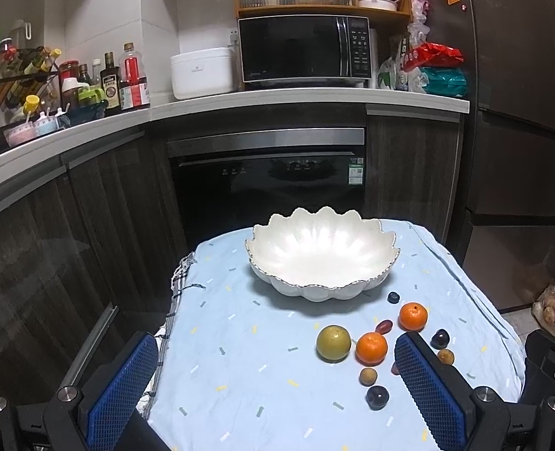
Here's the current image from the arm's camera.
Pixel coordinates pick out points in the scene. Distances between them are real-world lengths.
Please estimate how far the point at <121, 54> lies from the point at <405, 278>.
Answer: 42.9 in
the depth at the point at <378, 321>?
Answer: 16.5 in
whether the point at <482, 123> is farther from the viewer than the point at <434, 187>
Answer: no
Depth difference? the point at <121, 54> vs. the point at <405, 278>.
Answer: 10.5 in
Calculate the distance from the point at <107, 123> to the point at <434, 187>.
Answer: 36.9 in
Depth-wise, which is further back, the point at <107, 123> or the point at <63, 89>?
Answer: the point at <63, 89>
